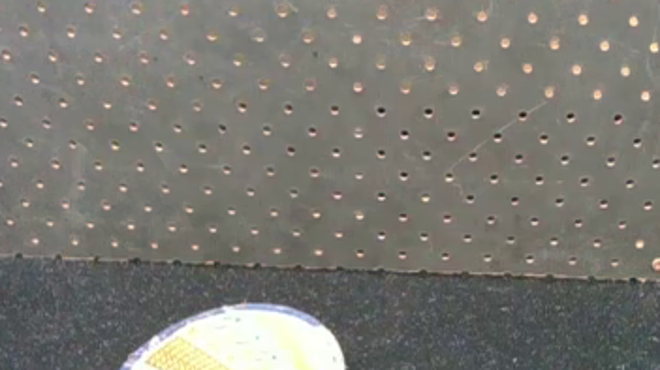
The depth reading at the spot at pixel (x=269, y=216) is 37.6 centimeters.
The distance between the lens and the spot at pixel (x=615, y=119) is 31.3 centimeters.
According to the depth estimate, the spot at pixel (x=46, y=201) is 40.1 centimeters from the camera.
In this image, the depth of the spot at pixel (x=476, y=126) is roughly 32.9 centimeters.
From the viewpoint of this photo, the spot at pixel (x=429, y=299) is 35.0 centimeters away.
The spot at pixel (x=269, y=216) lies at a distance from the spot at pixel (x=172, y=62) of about 10.2 centimeters.
